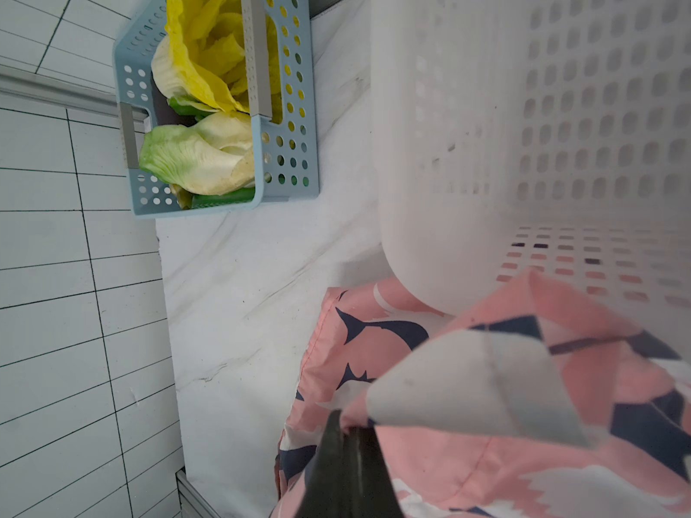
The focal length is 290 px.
Operator: Nearer to camera: point column 142, row 59, or point column 674, row 131?
Robot: Between point column 142, row 59 and point column 674, row 131, the one more in the foreground is point column 674, row 131.
Operator: Could you estimate how far point column 213, row 151 is from the camera (cm)?
Robot: Relative to the camera, point column 213, row 151 sits at a depth of 27.5 cm.
Operator: How far is point column 674, row 131 located from point column 182, row 257 (cm)?
Robot: The distance separating point column 674, row 131 and point column 182, row 257 is roughly 59.2 cm.
Operator: For this image, determine the depth of point column 182, row 257. In cm, please.
Robot: The distance from the camera to point column 182, row 257 is 51.7 cm.
Operator: which is deeper point column 261, row 72 or point column 211, row 481
Robot: Comparing point column 211, row 481 and point column 261, row 72, the more distant object is point column 211, row 481.
